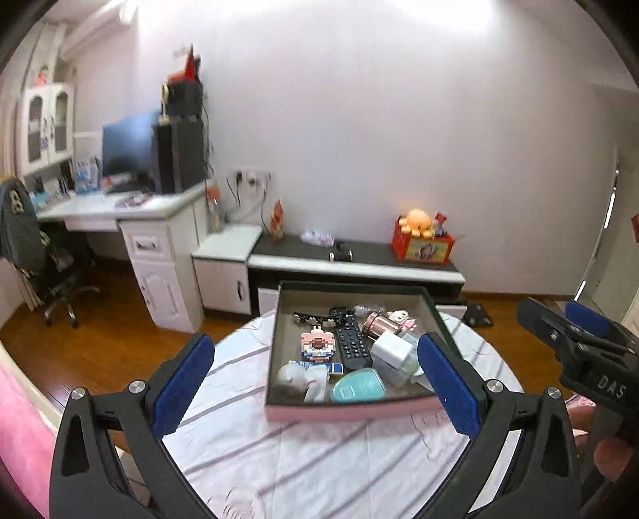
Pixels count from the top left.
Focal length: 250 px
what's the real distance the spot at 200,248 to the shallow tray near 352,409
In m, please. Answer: 1.189 m
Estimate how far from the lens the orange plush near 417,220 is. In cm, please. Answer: 123.9 cm
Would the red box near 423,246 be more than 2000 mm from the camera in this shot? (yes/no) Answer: no
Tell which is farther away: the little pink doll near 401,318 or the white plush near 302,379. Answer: the little pink doll
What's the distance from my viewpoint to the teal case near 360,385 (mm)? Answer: 284 mm
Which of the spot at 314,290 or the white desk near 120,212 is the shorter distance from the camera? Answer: the spot at 314,290
